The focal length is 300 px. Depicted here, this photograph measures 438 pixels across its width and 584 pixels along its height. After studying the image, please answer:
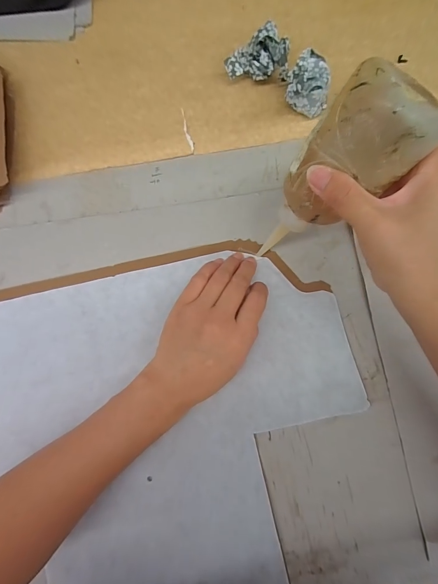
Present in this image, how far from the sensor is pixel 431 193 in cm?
18.4

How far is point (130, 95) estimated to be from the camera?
32.6cm

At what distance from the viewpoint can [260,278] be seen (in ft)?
0.99

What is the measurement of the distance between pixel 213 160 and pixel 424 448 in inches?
13.64

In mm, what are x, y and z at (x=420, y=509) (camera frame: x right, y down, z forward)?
(178, 192, 265)

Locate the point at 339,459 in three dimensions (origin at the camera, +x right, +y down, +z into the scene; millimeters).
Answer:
(112, 155, 277)

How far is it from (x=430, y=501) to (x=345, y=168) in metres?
0.29

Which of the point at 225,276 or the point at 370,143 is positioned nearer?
the point at 370,143

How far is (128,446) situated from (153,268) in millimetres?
162

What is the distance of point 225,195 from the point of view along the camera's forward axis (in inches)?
12.52

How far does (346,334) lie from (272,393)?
0.302 ft

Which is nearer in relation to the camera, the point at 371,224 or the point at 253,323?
the point at 371,224

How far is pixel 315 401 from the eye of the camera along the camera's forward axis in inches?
11.19

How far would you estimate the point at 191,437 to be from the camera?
282 mm

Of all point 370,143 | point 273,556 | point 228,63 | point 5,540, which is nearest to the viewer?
point 370,143

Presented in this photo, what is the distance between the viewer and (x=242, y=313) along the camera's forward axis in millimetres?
254

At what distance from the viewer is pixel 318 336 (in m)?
0.29

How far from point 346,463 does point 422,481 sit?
6.7 cm

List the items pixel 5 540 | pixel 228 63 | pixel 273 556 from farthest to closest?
pixel 228 63 → pixel 273 556 → pixel 5 540

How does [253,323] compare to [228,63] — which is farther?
[228,63]

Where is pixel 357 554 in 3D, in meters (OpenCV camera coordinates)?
(0.122, 0.230, 0.263)

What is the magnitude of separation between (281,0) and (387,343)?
39.7 cm

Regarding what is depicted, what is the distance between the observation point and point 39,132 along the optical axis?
0.32 m
